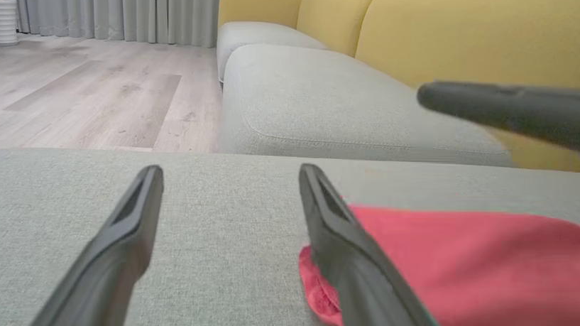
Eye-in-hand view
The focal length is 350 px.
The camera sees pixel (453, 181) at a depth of 44.7cm.
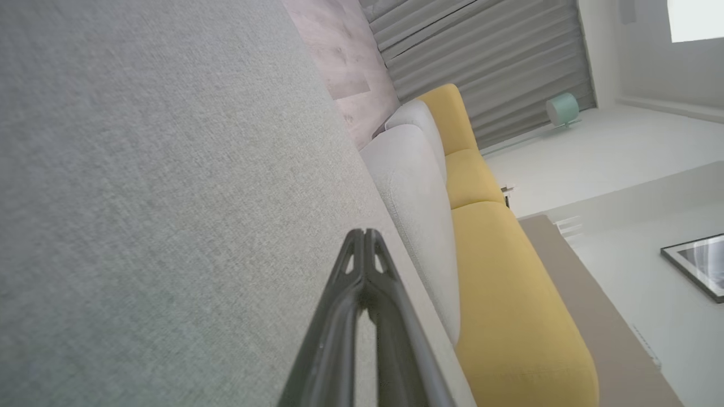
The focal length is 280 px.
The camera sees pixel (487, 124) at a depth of 332.8cm.
